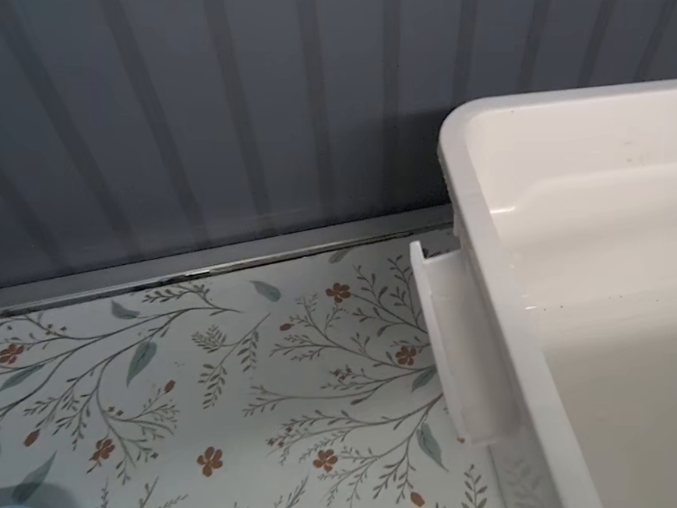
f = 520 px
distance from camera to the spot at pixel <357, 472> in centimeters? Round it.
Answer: 34
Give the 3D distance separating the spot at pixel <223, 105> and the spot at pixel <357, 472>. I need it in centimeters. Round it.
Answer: 26
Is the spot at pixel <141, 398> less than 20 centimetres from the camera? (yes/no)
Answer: no
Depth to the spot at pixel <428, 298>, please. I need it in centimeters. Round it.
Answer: 24
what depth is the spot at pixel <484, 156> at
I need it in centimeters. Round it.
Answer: 29
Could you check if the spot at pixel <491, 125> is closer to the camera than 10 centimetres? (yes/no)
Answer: no
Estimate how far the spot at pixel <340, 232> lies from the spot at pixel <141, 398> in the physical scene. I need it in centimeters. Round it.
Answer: 20
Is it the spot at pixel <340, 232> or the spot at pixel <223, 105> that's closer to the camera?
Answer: spot at pixel <223, 105>
